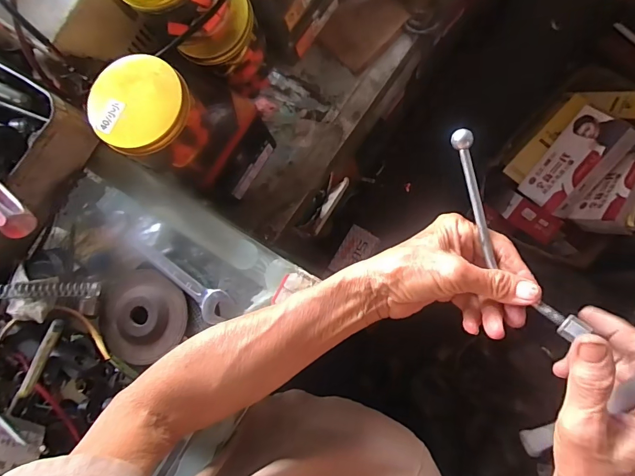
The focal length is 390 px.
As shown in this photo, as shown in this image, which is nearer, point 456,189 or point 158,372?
point 158,372

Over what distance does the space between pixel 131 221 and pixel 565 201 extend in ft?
2.990

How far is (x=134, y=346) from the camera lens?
14.10 inches

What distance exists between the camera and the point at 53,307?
34.2 centimetres

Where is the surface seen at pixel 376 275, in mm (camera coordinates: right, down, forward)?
(44, 28, 295)

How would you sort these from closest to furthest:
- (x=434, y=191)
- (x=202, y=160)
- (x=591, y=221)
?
(x=202, y=160), (x=591, y=221), (x=434, y=191)

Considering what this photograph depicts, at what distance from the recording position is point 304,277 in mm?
347

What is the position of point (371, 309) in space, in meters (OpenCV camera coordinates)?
(0.043, 0.056, 0.307)

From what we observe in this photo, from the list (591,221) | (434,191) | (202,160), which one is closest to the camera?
(202,160)

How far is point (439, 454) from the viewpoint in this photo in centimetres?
105.6

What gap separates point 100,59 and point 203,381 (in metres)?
0.309

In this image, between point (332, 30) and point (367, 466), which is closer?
point (367, 466)

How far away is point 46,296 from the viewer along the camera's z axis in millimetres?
339

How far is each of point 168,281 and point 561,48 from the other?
1.588 m

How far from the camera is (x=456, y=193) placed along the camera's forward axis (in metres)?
1.271

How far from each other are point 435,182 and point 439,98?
25.3cm

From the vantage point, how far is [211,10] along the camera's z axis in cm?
35.3

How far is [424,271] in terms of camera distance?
0.282m

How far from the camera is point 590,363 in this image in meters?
0.231

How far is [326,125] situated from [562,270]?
0.744m

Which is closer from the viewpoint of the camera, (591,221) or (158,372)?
(158,372)

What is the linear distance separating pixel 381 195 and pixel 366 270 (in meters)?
0.912

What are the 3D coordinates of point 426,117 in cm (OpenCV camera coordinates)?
(31.9, -35.0, 114.5)
